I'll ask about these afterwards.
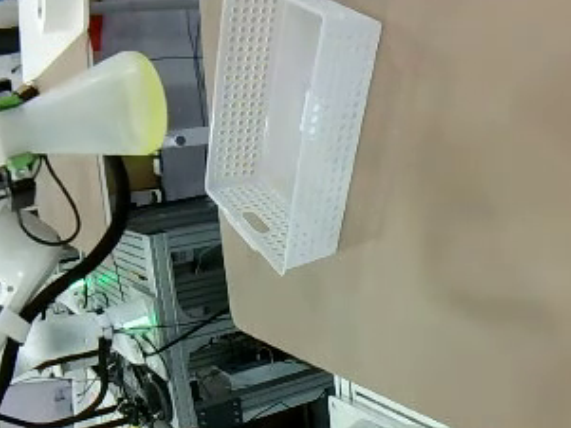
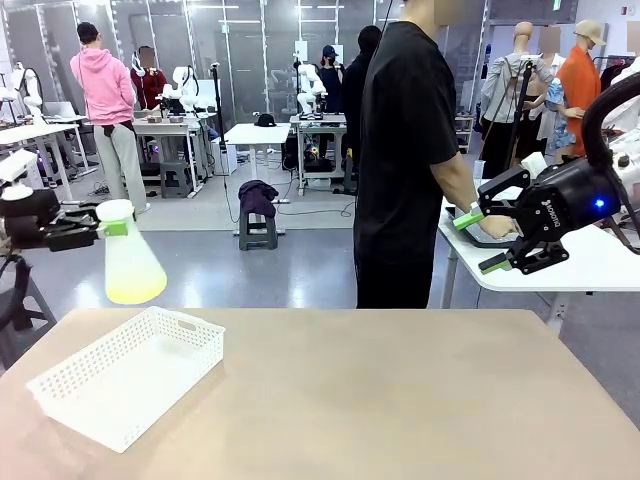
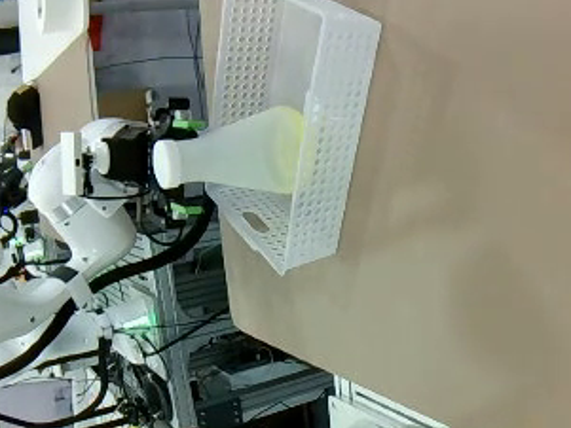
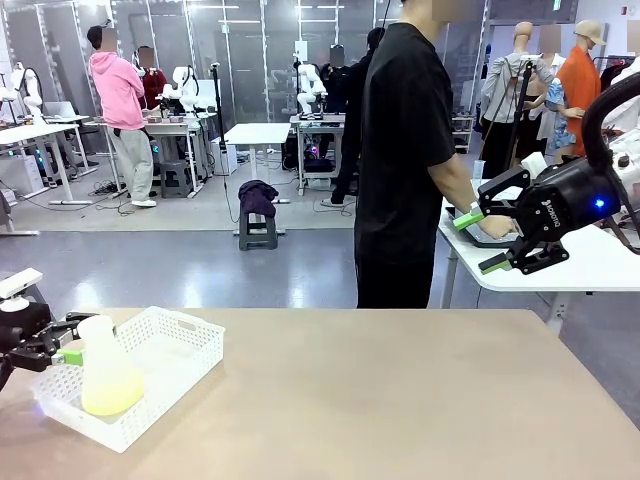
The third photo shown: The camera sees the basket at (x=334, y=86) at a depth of 67.4cm.
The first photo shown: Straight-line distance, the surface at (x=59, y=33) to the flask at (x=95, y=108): 141.0cm.
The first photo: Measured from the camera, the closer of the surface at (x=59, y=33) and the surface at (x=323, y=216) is the surface at (x=323, y=216).
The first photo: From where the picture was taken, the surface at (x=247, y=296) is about 100.5cm away.
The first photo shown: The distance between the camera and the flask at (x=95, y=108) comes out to 62.9cm.
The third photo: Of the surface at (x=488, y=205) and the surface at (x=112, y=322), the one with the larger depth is the surface at (x=112, y=322).
